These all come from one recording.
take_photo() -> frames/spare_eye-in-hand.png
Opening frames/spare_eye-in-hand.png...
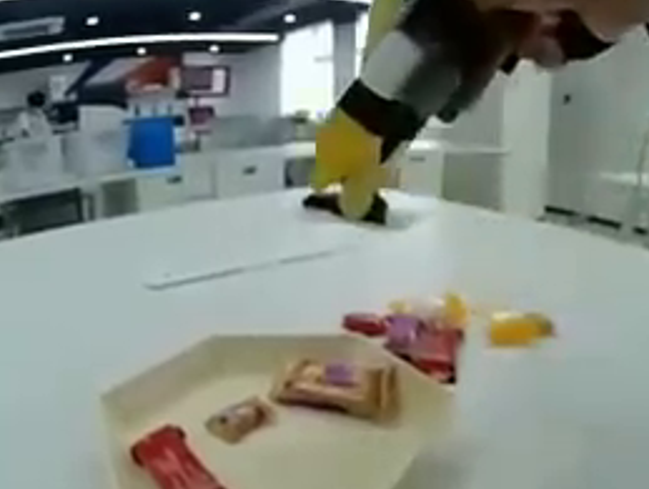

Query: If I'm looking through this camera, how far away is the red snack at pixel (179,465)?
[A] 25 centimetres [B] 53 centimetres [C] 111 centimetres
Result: [A]
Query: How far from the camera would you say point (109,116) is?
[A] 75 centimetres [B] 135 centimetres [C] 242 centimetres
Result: [C]
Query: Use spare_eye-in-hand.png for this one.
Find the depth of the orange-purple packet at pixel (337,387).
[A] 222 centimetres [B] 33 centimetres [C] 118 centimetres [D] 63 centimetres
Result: [B]
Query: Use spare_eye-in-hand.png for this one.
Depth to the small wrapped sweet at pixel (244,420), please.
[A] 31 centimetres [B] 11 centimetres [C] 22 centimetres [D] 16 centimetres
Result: [A]
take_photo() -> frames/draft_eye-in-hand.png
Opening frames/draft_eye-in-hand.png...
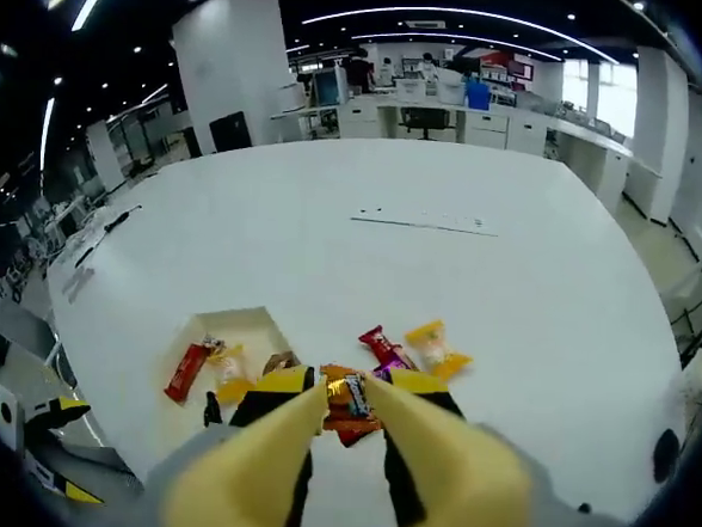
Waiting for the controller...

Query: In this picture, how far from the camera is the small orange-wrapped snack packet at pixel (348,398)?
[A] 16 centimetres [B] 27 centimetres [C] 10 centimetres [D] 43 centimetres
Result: [C]
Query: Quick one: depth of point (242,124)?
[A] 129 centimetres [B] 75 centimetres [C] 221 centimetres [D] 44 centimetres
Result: [C]
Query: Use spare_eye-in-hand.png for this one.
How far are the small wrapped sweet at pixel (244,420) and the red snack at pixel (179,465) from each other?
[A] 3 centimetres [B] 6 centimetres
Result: [B]
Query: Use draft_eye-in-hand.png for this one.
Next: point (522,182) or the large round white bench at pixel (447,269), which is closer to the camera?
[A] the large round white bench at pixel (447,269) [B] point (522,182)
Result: [A]
